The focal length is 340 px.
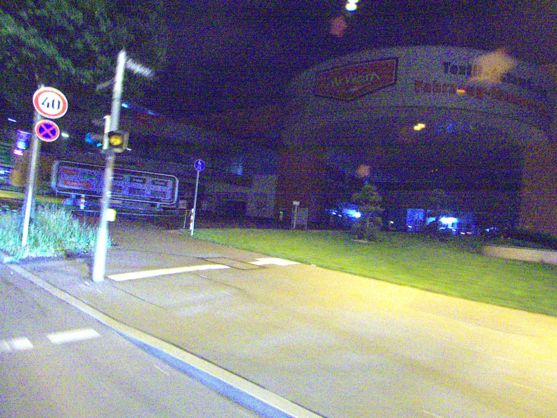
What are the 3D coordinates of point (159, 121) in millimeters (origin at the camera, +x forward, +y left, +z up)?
(47871, 16041, 11403)

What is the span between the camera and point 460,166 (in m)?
47.1

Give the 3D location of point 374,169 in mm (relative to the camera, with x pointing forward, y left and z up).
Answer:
(55693, -15803, 6301)

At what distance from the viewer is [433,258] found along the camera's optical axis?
10731 millimetres

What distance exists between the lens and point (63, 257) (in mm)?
7368

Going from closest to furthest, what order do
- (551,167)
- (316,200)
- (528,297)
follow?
1. (528,297)
2. (551,167)
3. (316,200)

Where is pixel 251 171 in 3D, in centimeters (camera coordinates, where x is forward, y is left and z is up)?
(5615, 433, 582)

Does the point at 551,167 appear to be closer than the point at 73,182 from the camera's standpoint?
No

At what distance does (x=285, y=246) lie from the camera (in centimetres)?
1245

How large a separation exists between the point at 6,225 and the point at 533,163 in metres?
41.1

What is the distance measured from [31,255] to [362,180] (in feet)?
214

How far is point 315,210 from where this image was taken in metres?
50.4

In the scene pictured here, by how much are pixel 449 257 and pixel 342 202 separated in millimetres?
44018

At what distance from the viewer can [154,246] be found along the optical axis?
10.2 meters

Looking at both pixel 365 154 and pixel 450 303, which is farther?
pixel 365 154

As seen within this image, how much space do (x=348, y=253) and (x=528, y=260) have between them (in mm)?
5781

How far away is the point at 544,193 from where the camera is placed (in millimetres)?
32722

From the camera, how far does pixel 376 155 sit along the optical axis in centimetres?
4599

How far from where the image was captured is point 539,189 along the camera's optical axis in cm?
3302

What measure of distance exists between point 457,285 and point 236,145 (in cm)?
4798

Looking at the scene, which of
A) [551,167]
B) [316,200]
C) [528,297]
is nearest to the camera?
[528,297]

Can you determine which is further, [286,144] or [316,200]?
[316,200]

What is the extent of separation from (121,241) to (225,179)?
4215 cm
